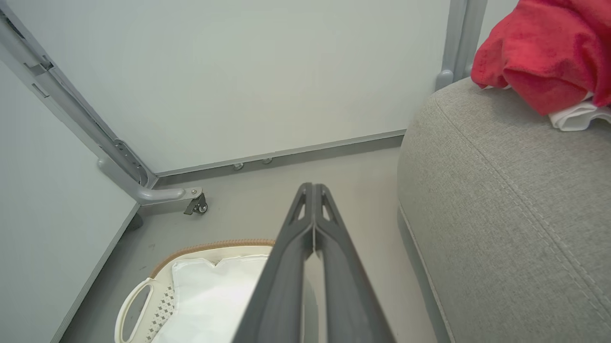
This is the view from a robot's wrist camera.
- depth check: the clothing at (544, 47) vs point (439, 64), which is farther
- point (439, 64)
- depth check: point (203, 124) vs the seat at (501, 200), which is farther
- point (203, 124)
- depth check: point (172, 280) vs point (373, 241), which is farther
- point (373, 241)
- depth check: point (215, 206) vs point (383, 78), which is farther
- point (215, 206)
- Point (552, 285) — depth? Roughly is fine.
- around 16 cm
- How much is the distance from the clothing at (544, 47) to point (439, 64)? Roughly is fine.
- around 43 cm
